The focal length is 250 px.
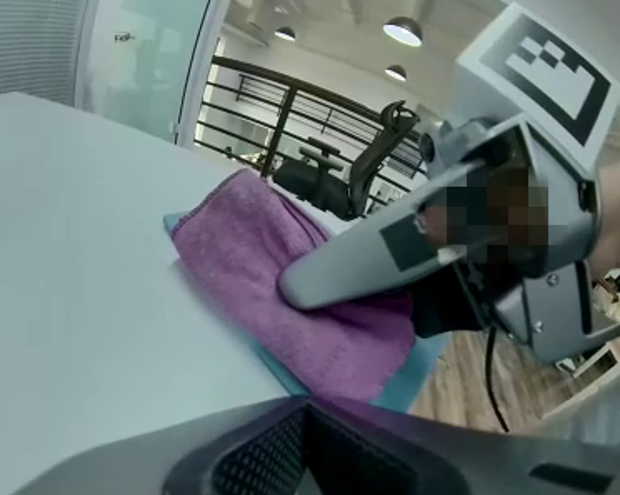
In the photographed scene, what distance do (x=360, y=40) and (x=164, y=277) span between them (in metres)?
5.413

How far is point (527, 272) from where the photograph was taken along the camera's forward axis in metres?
0.090

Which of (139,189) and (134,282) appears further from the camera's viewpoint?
(139,189)

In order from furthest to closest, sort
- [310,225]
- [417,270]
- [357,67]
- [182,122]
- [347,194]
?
1. [357,67]
2. [182,122]
3. [347,194]
4. [310,225]
5. [417,270]

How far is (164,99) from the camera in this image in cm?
181.2

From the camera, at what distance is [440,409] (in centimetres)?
110.6

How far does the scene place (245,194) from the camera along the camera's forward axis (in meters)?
0.141

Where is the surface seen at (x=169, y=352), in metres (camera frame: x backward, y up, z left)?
(-0.110, -0.053, 0.072)

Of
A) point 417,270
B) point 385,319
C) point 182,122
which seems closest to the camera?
point 417,270

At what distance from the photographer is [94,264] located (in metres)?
0.131

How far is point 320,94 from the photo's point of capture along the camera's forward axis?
69.88 inches

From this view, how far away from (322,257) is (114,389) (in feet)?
0.373

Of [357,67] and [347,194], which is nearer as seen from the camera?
[347,194]

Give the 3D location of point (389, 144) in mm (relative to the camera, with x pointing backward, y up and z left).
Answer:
(-1334, 581, -440)

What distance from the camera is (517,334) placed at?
0.097 meters

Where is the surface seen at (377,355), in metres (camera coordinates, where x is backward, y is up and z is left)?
(-0.116, -0.054, -0.034)

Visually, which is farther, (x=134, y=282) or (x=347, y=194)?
(x=347, y=194)

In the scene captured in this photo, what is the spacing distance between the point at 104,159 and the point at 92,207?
4.46 inches

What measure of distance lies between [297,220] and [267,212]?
0.018 meters

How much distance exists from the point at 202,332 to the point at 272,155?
2.124 meters

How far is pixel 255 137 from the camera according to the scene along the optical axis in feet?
7.944

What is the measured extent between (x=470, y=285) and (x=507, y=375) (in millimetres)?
2230

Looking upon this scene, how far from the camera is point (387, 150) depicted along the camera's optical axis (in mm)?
1348
